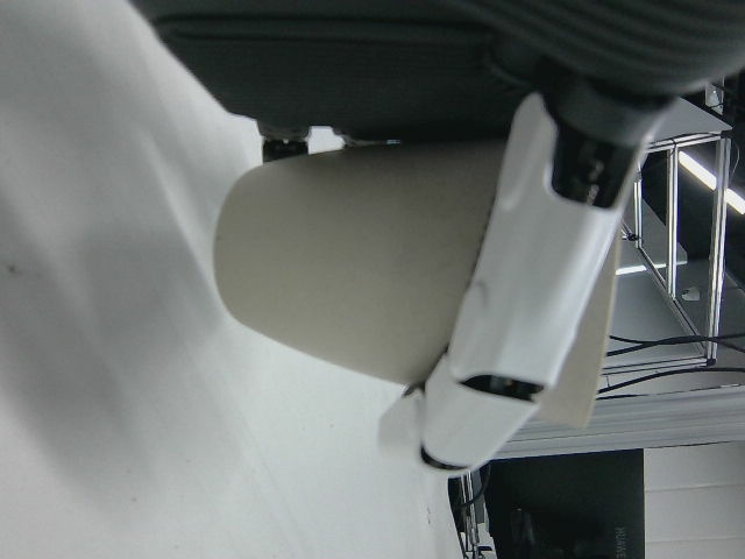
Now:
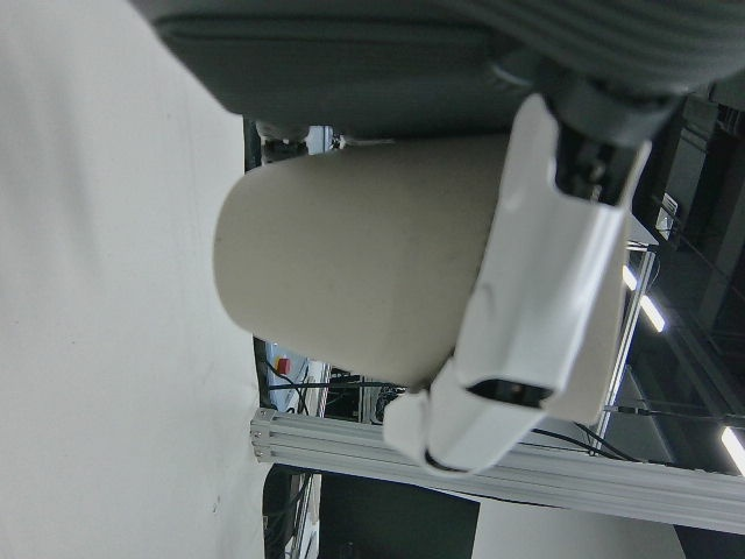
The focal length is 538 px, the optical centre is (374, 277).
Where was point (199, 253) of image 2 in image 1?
hidden
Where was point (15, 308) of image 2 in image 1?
[300, 416]
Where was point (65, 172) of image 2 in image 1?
hidden
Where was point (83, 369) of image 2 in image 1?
[341, 445]
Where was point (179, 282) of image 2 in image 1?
hidden
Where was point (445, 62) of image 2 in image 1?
on the gripper
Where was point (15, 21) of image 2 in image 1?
[238, 165]
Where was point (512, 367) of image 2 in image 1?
moved
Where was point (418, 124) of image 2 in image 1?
on the gripper
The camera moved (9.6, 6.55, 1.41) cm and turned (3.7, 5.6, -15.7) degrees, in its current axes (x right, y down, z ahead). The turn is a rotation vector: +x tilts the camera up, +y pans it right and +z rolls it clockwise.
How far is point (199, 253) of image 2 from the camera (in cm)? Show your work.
In image 1: hidden, so can't triangulate
Depth by eye ≈ 49.3 cm
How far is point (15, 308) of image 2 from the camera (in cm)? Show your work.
In image 1: (300, 416)
Lens distortion: small
Without the rotation = (300, 416) rotated by (-3.7, -5.6, 15.7) degrees = (203, 423)
Disparity in x = 203 − 15 = 188 px
Pixels from centre = 203 − 374 = -171 px
Depth = (focal length × move right − pixels from centre × move ahead) / disparity = (538 × 9.6 − (-171) × 1.41) / 188 = (5164.8 − (-241.11)) / 188 = 5405.91 / 188 = 28.8 cm
